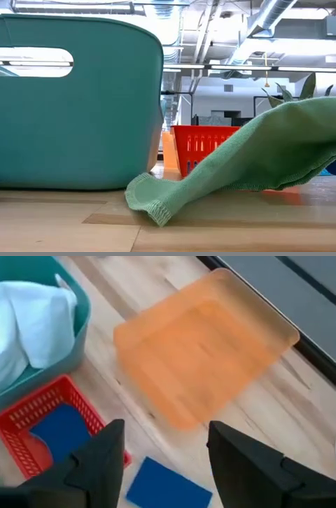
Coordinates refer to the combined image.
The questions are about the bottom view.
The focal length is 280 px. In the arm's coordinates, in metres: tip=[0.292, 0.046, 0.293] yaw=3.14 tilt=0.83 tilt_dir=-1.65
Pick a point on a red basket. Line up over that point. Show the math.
Red basket: pixel (20, 418)
Spot straight below the gripper: (130, 498)
Offset right in the image ~ -0.154 m
Offset up in the image ~ 0.099 m
Image right, in the arm's axes = (cos(yaw), sin(yaw)) = (cos(3.14), sin(3.14)) = (-1.000, 0.002)
Image up, in the arm's axes = (-sin(yaw), cos(yaw)) = (-0.002, -1.000)
Move = offset right * image right + offset up * image up = -0.154 * (-1.000, 0.002) + 0.099 * (-0.002, -1.000) = (0.154, -0.099) m
Goal = tip + move = (0.292, 0.046) + (0.154, -0.099) = (0.446, -0.053) m
Length of the move = sqrt(0.154**2 + (-0.099)**2) = 0.183 m
Lined up to begin with (within 0.02 m)? 0.183 >= 0.02, so no
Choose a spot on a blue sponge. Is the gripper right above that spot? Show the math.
Blue sponge: pixel (169, 488)
Spot straight below the gripper: (130, 498)
Offset right in the image ~ 0.052 m
Offset up in the image ~ 0.013 m
Image right, in the arm's axes = (cos(yaw), sin(yaw)) = (cos(3.14), sin(3.14)) = (-1.000, 0.002)
Image up, in the arm's axes = (-sin(yaw), cos(yaw)) = (-0.002, -1.000)
Move = offset right * image right + offset up * image up = 0.052 * (-1.000, 0.002) + 0.013 * (-0.002, -1.000) = (-0.052, -0.013) m
Goal = tip + move = (0.292, 0.046) + (-0.052, -0.013) = (0.240, 0.033) m
Length of the move = sqrt((-0.052)**2 + (-0.013)**2) = 0.054 m
Lined up (within 0.02 m)? 0.054 >= 0.02, so no
